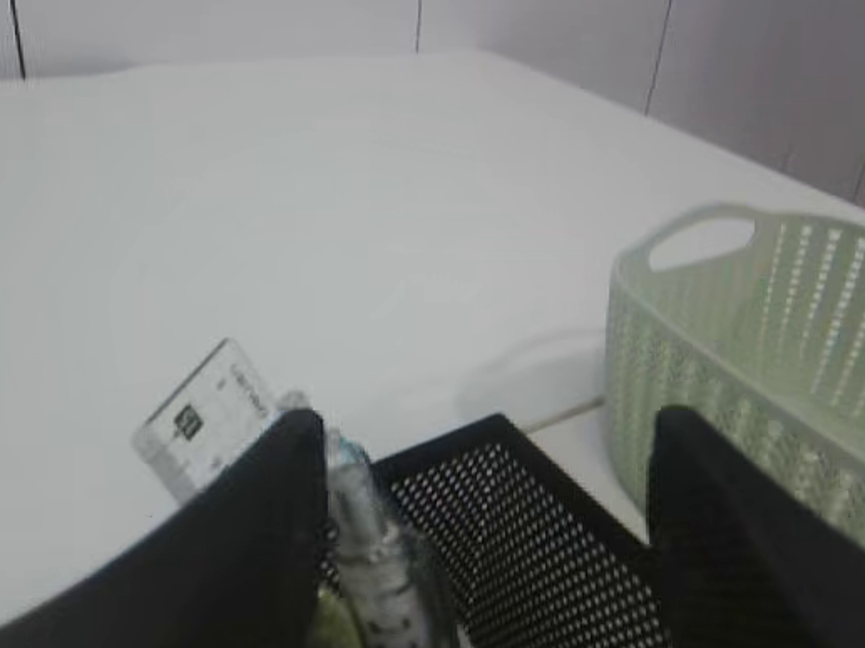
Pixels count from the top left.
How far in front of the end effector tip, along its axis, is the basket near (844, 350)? 23.4cm or so.
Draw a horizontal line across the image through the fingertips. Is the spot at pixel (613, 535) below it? Yes.
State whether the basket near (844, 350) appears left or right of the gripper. For the basket near (844, 350), it's right.
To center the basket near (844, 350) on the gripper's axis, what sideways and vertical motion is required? It's 16.4cm to the right and 10.6cm down.
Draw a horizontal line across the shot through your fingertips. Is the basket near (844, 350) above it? Yes.
